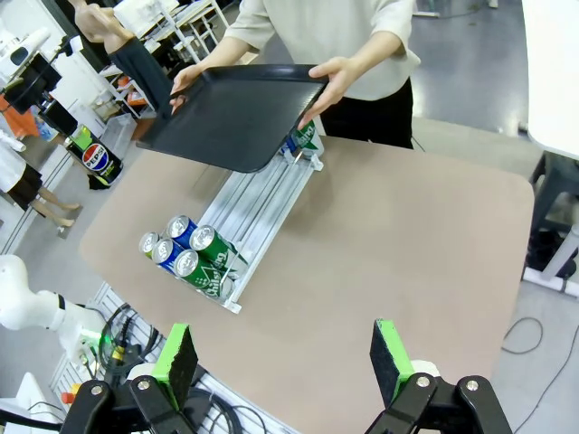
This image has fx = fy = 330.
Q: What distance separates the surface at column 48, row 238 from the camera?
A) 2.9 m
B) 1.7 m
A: A) 2.9 m
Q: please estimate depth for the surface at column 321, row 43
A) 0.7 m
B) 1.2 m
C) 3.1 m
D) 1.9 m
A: A) 0.7 m
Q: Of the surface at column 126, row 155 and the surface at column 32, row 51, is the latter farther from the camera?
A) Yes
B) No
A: B) No
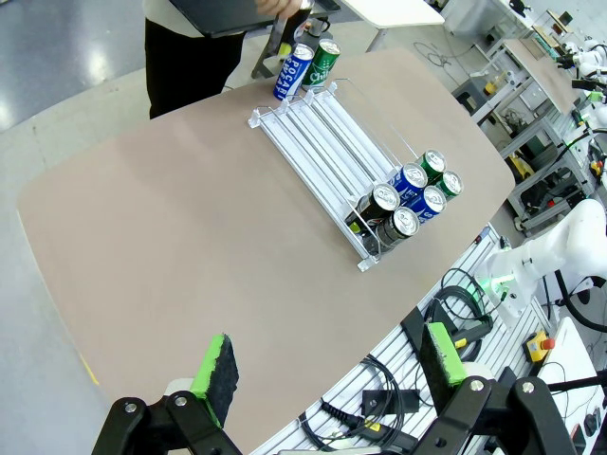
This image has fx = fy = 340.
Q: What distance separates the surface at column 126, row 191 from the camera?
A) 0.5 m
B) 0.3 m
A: A) 0.5 m
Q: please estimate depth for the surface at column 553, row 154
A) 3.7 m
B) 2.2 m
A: B) 2.2 m
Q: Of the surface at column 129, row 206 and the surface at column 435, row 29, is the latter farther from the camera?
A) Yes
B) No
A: A) Yes
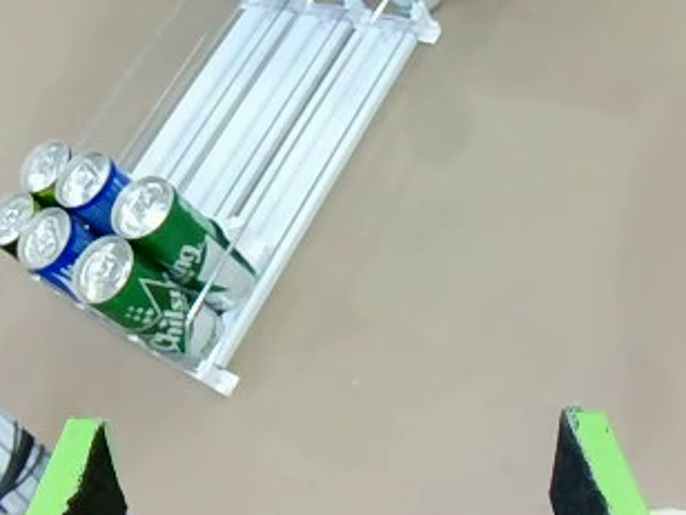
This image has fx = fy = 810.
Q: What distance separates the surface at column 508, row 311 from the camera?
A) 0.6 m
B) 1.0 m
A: A) 0.6 m
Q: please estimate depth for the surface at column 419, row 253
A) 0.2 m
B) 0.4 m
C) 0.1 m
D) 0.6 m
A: D) 0.6 m
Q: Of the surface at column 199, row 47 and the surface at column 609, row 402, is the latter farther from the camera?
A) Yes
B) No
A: B) No
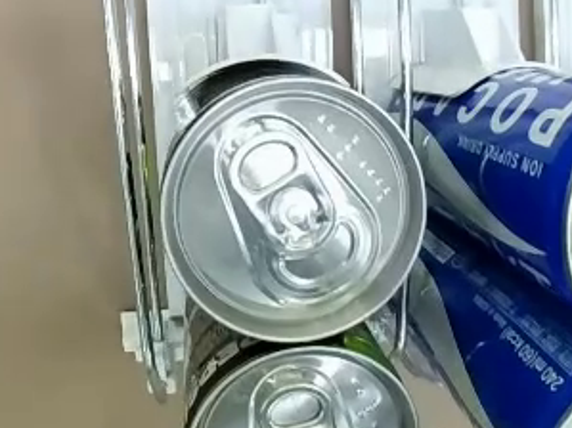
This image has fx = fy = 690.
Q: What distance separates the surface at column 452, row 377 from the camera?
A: 0.2 m.
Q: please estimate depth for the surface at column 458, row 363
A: 0.2 m.
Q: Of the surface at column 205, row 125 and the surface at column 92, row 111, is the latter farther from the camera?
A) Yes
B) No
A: A) Yes
